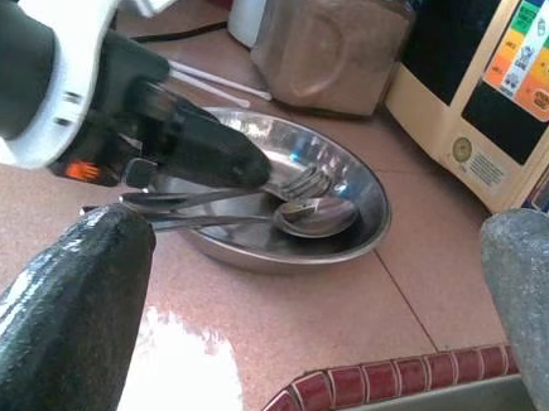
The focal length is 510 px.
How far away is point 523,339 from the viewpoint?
7.9 cm

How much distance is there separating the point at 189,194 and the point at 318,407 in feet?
0.41

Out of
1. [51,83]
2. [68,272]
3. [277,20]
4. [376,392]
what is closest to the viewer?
[68,272]

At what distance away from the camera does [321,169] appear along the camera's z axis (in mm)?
355

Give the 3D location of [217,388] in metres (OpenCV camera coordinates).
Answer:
(-0.021, 0.069, 0.189)

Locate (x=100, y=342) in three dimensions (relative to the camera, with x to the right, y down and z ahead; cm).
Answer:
(-2.5, 1.9, 7.3)

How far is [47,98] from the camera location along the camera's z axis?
0.19 metres

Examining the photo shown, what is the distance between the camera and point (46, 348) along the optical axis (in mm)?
62

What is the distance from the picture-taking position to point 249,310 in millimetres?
266

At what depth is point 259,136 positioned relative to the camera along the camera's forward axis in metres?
0.38

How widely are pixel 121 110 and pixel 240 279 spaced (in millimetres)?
118

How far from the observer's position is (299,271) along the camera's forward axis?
0.28 metres

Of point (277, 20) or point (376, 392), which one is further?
point (277, 20)

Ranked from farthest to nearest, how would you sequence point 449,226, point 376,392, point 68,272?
point 449,226
point 376,392
point 68,272

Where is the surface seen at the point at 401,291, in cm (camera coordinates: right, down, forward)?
(8.0, 5.4, 31.1)

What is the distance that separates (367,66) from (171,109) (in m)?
0.27

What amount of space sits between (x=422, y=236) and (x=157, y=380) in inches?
9.33

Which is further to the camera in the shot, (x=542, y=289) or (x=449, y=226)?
(x=449, y=226)

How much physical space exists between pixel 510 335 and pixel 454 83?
1.152ft

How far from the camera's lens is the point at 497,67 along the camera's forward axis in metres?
0.36

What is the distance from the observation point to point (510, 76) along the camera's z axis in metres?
0.35

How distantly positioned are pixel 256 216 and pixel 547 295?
25.0cm

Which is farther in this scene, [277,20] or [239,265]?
[277,20]
